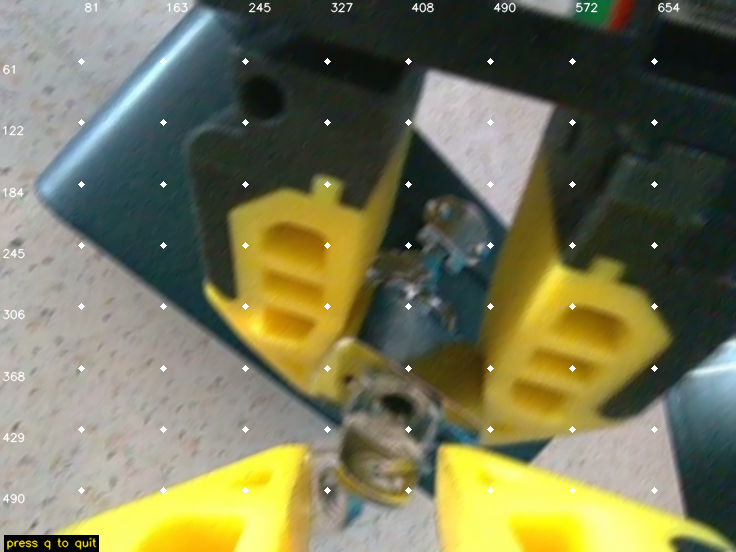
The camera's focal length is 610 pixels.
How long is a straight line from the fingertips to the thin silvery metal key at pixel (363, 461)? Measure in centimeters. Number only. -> 0.9
